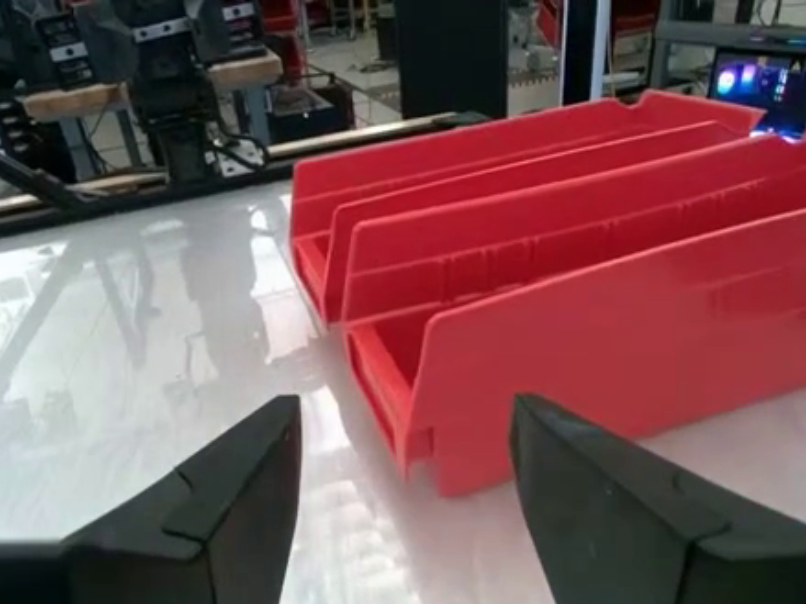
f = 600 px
Input: Am I to the right of the red tray at x=652, y=292, meaning I should slide left?
Output: No.
Input: How far is the red tray at x=652, y=292 beyond where the jaws currently end, along the gripper axis (centimeters)?
Output: 13 cm.
